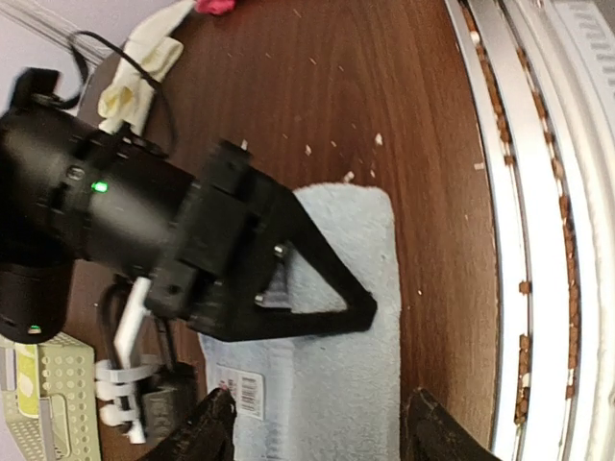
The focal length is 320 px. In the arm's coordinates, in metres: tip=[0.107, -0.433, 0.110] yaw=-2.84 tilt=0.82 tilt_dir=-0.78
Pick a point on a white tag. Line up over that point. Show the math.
White tag: pixel (246, 386)
Going straight down, the gripper lands at: (390, 371)
Offset right in the picture ~ -0.101 m
Offset up in the picture ~ -0.018 m
Picture right, in the arm's axes = (cos(yaw), sin(yaw)) = (cos(-2.84), sin(-2.84)) = (-0.955, -0.297)
Picture up, in the arm's axes = (-sin(yaw), cos(yaw)) = (0.297, -0.955)
Move = offset right * picture right + offset up * picture up = -0.101 * (-0.955, -0.297) + (-0.018) * (0.297, -0.955) = (0.091, 0.047) m
Target = tip + move = (0.107, -0.433) + (0.091, 0.047) = (0.198, -0.386) m
Length of the move = sqrt(0.091**2 + 0.047**2) = 0.102 m
Already lined up (within 0.02 m)? 0.102 >= 0.02, so no
